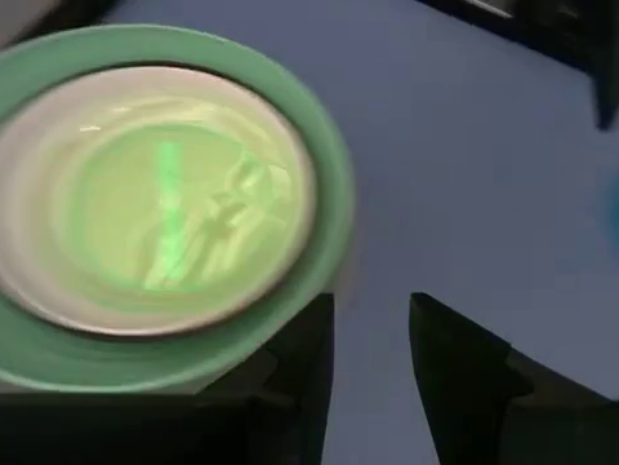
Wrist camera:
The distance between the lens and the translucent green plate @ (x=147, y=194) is 26.3 centimeters.
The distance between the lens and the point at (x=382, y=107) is 35.3 centimeters.
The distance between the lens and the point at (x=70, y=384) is 19.9 centimeters.
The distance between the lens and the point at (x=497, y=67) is 39.9 centimeters.
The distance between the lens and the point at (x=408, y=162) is 33.1 centimeters.
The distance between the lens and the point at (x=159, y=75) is 28.9 centimeters.
